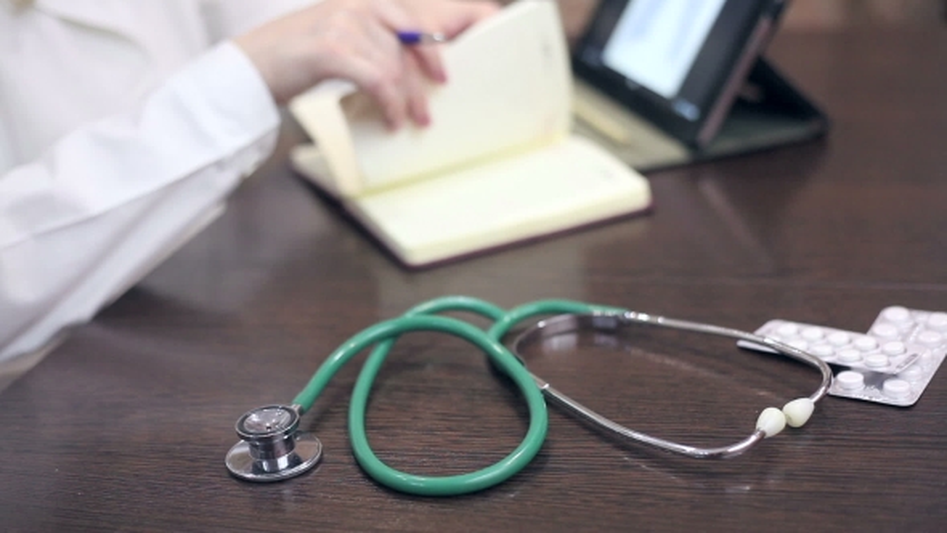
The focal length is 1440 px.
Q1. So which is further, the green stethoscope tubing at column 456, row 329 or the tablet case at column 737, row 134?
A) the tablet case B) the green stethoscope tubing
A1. A)

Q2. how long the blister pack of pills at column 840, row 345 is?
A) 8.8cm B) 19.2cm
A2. A)

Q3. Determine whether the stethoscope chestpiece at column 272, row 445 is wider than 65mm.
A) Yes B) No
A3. B)

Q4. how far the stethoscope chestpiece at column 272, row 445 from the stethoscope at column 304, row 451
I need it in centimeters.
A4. 1.8cm.

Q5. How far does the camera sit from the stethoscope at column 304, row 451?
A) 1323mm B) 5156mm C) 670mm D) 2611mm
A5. C)

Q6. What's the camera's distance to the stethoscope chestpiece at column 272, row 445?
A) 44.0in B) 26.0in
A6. B)

